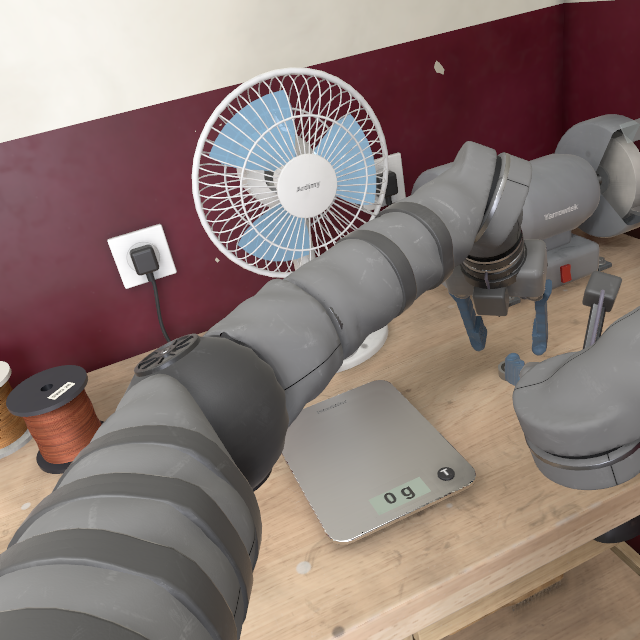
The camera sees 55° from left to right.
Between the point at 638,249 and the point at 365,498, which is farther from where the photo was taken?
the point at 638,249

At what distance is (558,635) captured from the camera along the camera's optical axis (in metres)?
1.128

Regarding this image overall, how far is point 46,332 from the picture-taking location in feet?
3.116

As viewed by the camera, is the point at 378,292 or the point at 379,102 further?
the point at 379,102

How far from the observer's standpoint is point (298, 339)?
38.9 centimetres

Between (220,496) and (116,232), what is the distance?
0.763 metres

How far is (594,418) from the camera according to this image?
390 mm

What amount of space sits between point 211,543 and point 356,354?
65.0 centimetres

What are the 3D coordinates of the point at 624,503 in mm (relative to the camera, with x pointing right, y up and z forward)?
(303, -183, 610)

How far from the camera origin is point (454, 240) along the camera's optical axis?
483 mm

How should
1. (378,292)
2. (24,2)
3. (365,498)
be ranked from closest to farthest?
(378,292) < (365,498) < (24,2)

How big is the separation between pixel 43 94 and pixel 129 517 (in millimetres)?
777

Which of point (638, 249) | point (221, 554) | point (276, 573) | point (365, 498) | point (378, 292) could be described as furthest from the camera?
point (638, 249)

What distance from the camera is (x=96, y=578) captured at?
186 mm

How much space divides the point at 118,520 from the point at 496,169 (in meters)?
0.432

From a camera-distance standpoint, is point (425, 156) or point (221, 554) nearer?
point (221, 554)

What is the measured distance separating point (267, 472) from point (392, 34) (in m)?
0.830

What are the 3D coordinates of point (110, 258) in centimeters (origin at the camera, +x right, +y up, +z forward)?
(-32.2, 9.5, 94.2)

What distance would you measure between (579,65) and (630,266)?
0.376 meters

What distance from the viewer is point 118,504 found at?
8.55 inches

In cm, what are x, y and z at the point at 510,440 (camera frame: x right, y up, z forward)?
(21.4, -13.5, 68.9)

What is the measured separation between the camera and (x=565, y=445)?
40.3 cm

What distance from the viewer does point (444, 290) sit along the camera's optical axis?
101.9 centimetres
